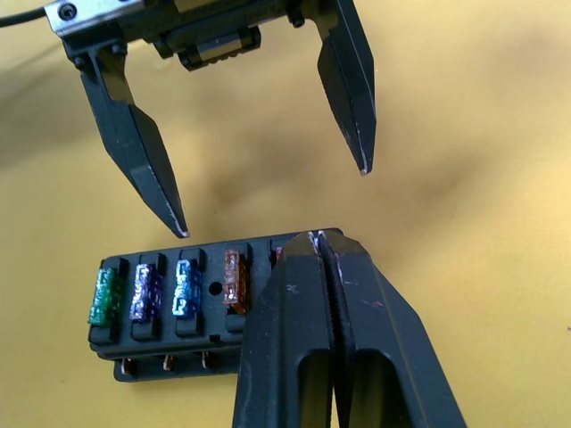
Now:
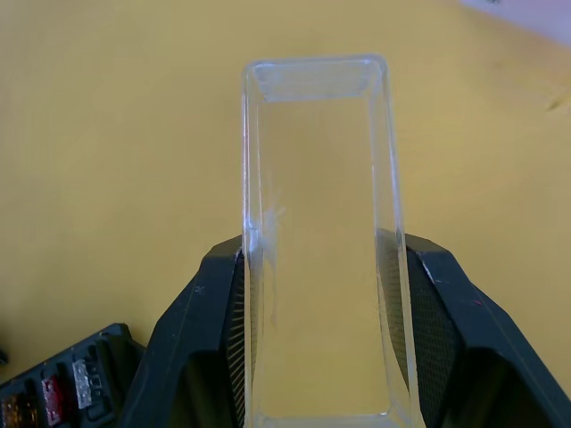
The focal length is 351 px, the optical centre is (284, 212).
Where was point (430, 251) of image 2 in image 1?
on the gripper
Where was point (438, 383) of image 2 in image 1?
on the gripper
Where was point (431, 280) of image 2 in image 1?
on the gripper
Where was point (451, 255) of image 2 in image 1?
on the gripper
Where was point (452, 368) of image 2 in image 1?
on the gripper
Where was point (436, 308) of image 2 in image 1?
on the gripper
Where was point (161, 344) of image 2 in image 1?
on the gripper
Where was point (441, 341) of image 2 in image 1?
on the gripper
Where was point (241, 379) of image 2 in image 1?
on the gripper
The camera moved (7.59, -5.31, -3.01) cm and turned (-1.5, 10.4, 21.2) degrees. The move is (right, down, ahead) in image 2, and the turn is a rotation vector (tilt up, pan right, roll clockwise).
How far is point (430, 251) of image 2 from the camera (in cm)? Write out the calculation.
Match in image 1: it moves with the camera, so can't triangulate
Depth by eye ≈ 7.6 cm
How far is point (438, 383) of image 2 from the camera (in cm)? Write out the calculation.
Match in image 1: it moves with the camera, so can't triangulate
Depth by eye ≈ 6.5 cm
